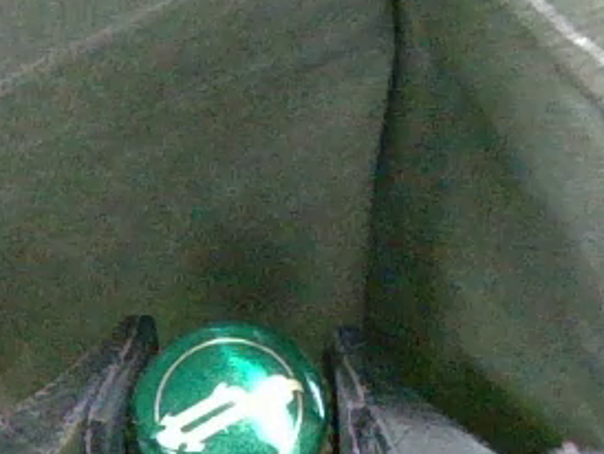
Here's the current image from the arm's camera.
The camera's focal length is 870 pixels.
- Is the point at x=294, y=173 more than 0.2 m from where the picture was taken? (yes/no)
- No.
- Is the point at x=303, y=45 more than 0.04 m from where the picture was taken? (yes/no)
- Yes.
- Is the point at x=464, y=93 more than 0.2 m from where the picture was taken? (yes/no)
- No.
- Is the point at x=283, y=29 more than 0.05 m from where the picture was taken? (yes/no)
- Yes.
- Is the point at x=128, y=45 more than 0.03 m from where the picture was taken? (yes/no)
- Yes.
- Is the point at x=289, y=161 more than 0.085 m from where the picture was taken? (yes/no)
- Yes.
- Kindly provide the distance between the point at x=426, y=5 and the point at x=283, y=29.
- 0.015 m.
